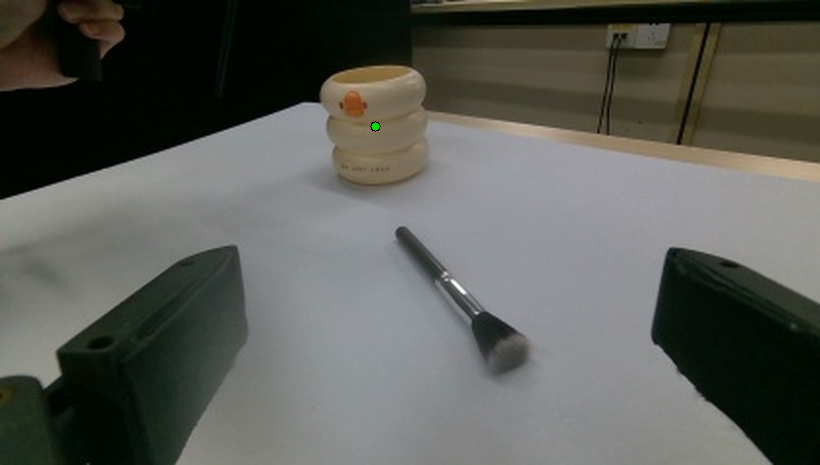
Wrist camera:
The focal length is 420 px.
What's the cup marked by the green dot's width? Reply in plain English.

Measured across, the cup marked by the green dot comes to 3.8 inches.

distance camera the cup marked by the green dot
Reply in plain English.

From the viewpoint of this photo, the cup marked by the green dot is 15.1 inches away.

